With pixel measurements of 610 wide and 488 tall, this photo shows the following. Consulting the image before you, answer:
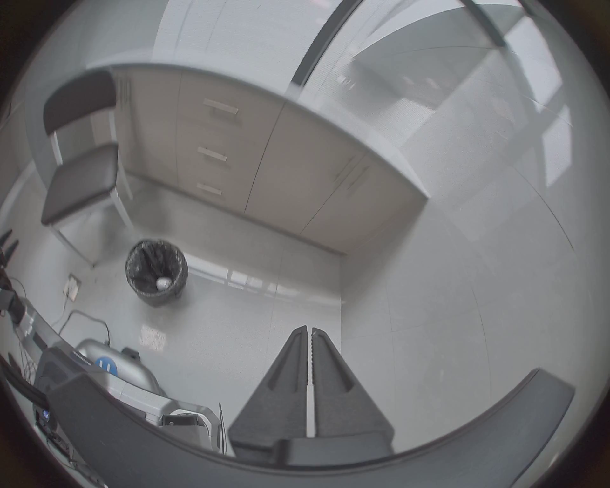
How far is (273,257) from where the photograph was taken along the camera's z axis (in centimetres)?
104.9

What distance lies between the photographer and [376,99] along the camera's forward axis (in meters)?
0.74

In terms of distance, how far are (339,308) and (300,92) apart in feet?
4.10

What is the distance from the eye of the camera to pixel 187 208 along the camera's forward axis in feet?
3.00

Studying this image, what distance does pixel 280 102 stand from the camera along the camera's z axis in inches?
18.72

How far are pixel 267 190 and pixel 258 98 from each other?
1.423 ft

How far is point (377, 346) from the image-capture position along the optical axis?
2.324ft

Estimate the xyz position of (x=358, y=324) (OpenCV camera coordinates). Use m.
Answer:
(0.318, 0.477, 0.891)

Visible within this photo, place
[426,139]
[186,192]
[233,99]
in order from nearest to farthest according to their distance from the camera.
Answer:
[233,99] → [426,139] → [186,192]

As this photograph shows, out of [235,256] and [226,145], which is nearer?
[226,145]

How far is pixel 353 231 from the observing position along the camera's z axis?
3.295ft

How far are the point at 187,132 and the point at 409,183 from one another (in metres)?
1.06

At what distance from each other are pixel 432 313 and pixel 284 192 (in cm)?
87.2

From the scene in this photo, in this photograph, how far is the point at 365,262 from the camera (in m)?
1.03

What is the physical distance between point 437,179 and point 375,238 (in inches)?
19.80

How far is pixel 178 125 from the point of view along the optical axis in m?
0.52

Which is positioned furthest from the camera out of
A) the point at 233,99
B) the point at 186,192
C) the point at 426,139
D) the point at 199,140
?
the point at 186,192

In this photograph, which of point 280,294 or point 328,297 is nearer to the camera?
point 280,294

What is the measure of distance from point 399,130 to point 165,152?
4.693ft

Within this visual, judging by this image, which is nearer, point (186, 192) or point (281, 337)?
point (281, 337)

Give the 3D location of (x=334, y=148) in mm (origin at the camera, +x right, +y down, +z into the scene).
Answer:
(121, -384, 607)

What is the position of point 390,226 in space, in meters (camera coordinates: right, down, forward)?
(0.510, -0.104, 0.915)

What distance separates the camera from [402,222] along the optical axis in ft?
2.75
